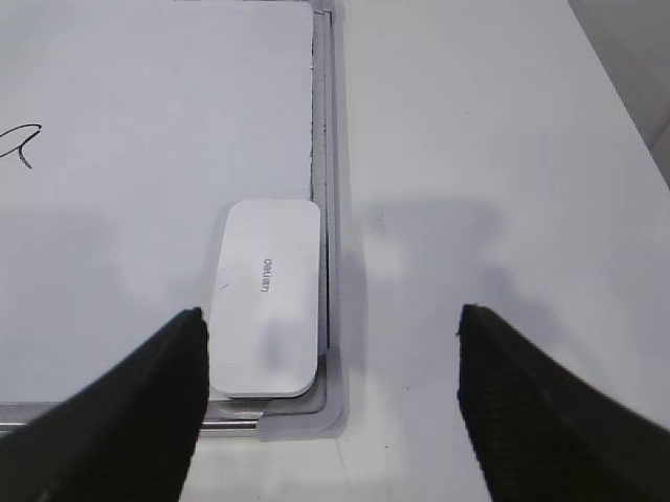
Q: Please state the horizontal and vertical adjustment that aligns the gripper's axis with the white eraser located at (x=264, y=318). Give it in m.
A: It's 0.036 m left and 0.089 m down in the gripper's frame.
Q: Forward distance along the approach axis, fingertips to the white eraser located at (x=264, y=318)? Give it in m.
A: I'd say 0.142 m.
